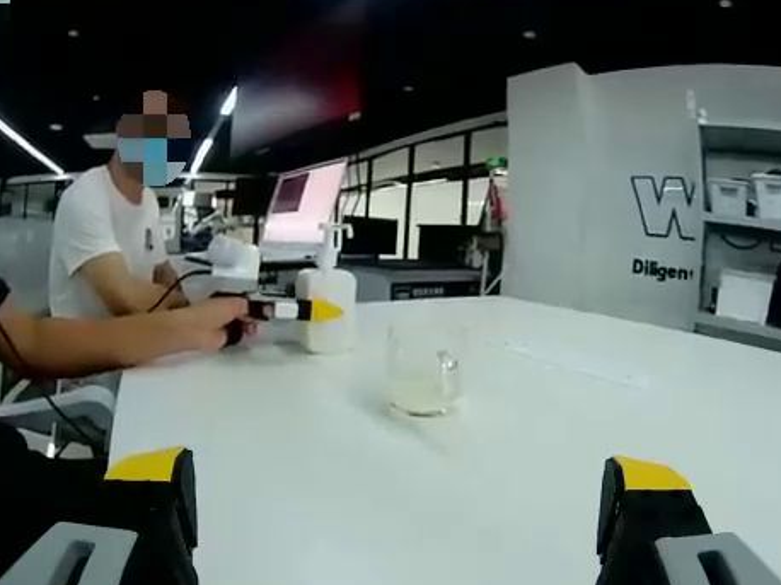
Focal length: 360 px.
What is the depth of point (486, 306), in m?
1.074
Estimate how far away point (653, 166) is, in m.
1.975
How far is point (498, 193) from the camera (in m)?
2.896
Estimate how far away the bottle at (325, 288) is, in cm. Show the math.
Physical size: about 9.1 cm
Edge pixels: (295, 288), (355, 288)
Apparent size = 355 - 295 = 60 px
Depth = focal length * physical size / apparent size = 360 * 9.1 / 60 = 54.6 cm
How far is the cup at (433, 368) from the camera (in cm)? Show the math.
Physical size: about 6.9 cm
Edge pixels: (387, 368), (461, 368)
Apparent size = 461 - 387 = 74 px
Depth = focal length * physical size / apparent size = 360 * 6.9 / 74 = 33.6 cm
